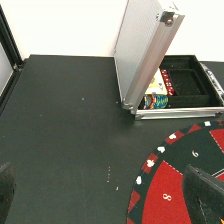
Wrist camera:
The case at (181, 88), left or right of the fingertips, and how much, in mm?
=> 209 mm right
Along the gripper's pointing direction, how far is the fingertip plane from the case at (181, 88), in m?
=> 0.385 m
